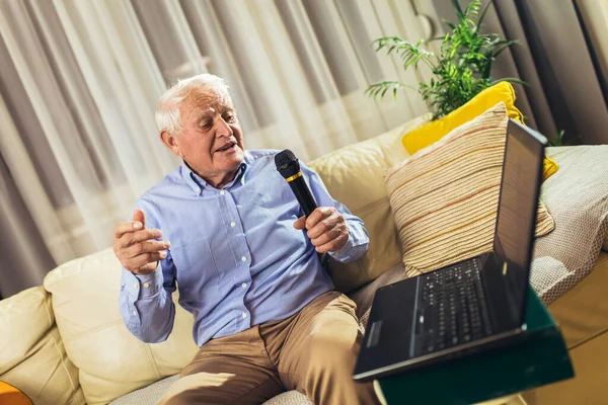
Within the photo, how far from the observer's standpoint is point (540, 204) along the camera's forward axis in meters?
1.59

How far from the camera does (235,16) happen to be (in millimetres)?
2453

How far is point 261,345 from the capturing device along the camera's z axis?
1.56 meters

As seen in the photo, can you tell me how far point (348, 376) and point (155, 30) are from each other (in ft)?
5.92

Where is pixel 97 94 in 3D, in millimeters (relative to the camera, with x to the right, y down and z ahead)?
(-894, -468, 2402)

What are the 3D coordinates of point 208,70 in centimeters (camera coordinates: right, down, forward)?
(-42, -59, 245)

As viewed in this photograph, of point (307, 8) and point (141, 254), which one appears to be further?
point (307, 8)

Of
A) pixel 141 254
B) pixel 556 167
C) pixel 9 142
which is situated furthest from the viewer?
pixel 9 142

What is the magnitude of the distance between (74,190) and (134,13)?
2.66 feet

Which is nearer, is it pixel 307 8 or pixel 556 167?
pixel 556 167

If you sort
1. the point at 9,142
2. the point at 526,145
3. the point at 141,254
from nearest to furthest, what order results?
the point at 526,145 < the point at 141,254 < the point at 9,142

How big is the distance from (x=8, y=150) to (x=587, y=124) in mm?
2505

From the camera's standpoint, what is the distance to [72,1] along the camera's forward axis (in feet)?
7.80

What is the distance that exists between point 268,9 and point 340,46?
366mm

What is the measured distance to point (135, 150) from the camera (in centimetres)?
244

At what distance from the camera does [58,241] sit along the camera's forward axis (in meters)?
2.43

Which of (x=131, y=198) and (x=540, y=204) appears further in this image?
(x=131, y=198)

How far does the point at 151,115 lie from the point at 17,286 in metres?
0.95

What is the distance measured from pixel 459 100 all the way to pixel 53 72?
1725 millimetres

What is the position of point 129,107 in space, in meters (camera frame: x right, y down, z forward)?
(-0.76, -0.41, 2.42)

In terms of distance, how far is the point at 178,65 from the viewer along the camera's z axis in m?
2.43

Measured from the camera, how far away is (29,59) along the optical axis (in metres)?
2.37

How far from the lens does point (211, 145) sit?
176cm
